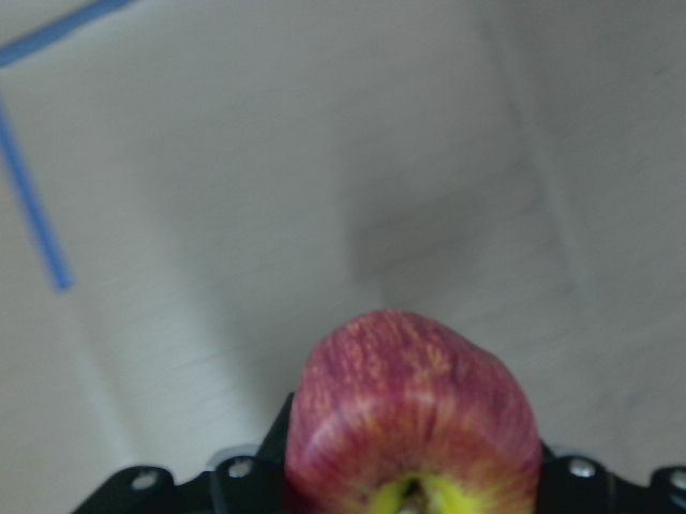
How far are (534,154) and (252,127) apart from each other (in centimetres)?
12.1

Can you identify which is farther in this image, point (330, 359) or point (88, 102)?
point (88, 102)

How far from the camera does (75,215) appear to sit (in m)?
0.23

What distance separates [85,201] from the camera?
0.22 meters

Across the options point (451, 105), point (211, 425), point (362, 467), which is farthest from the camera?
point (211, 425)

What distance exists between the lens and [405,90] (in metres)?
0.21

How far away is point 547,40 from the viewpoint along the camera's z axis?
8.05 inches

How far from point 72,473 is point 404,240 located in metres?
0.19

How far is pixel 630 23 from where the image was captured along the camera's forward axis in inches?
7.94

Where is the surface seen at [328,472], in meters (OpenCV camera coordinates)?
(-0.004, 0.045, 0.104)

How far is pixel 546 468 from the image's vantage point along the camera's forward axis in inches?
4.28

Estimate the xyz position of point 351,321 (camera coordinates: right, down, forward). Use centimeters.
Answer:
(0.1, 1.7, 13.0)

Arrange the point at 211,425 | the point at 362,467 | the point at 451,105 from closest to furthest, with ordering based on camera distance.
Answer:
the point at 362,467, the point at 451,105, the point at 211,425

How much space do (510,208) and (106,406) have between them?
20.6 centimetres

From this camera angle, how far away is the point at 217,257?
0.22 metres

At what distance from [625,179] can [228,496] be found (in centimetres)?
19.6

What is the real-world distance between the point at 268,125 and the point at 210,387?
0.12m

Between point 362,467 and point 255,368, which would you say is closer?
point 362,467

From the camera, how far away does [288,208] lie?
0.22 m

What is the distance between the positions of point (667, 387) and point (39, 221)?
0.953ft

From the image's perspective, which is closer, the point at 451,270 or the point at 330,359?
the point at 330,359

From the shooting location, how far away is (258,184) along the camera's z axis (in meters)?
0.22

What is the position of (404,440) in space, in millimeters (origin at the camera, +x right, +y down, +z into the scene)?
(12, 38, 101)
